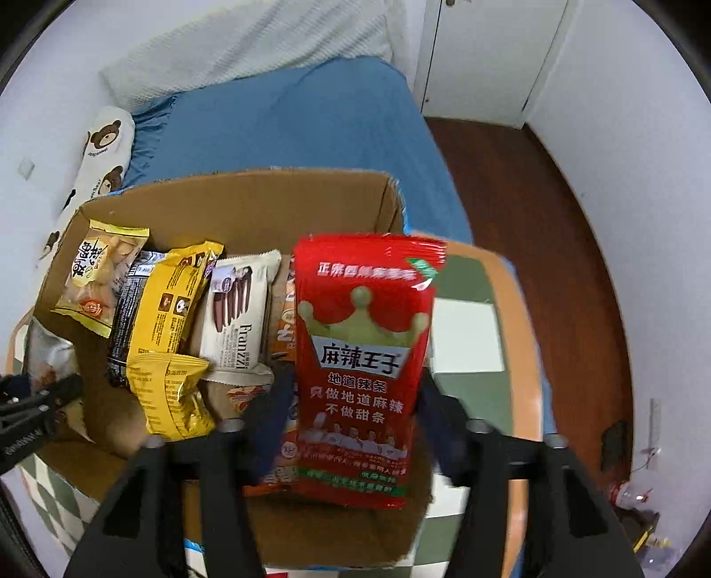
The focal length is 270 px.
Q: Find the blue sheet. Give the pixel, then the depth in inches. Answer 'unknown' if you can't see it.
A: (289,119), 30.3 in
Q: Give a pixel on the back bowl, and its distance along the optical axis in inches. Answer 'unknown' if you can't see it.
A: unknown
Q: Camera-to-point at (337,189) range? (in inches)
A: Approximately 7.6 in
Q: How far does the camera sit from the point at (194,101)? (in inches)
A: Approximately 33.1 in
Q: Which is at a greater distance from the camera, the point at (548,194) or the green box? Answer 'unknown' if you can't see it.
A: unknown
